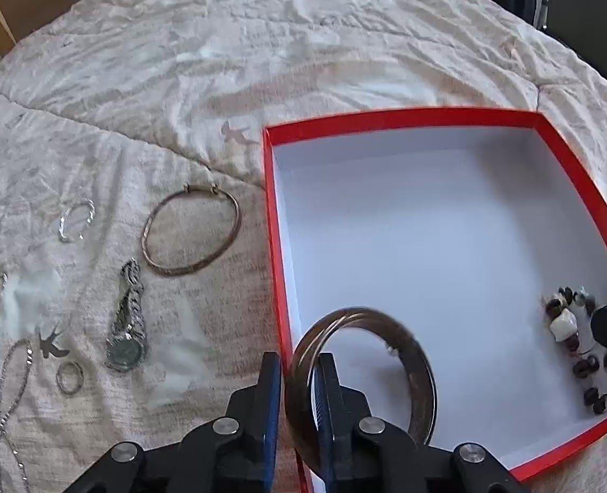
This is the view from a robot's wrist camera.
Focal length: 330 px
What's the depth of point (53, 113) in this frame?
approximately 13.9 in

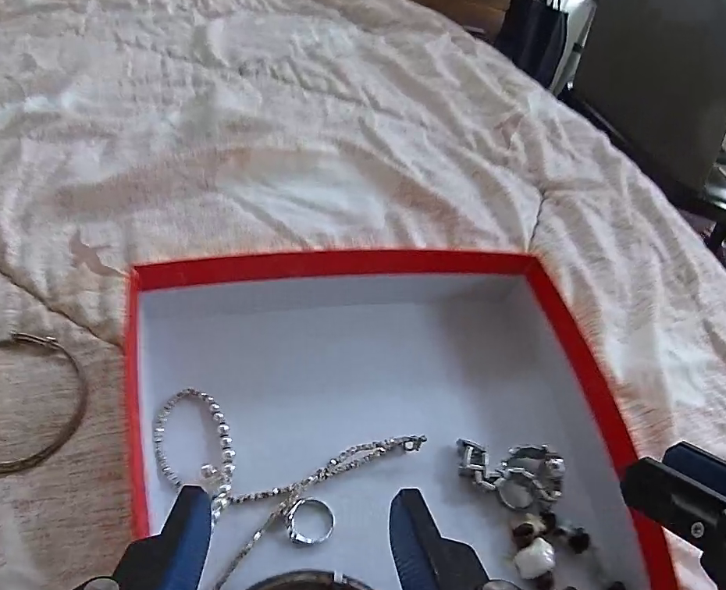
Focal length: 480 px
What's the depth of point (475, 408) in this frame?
approximately 8.8 in

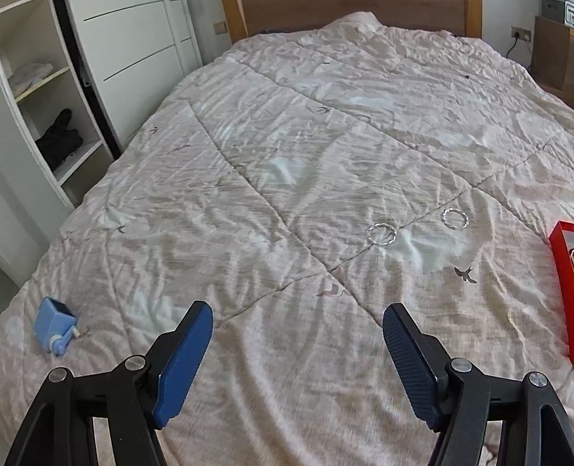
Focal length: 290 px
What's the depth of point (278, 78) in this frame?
approximately 34.7 in

